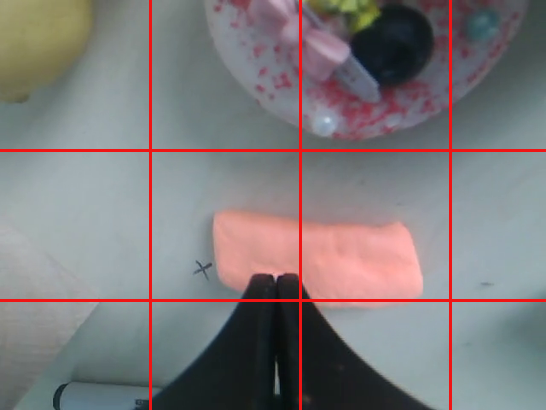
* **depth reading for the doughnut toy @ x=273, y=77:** 9.5 cm.
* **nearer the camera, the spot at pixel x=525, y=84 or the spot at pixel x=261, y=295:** The spot at pixel x=261, y=295.
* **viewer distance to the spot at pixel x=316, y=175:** 14.9 cm.
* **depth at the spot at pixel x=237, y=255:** 15.8 cm.
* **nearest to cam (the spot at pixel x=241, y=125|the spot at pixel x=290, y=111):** The spot at pixel x=290, y=111.
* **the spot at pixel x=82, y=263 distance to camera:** 19.5 cm.
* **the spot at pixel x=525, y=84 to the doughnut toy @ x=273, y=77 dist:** 7.7 cm.
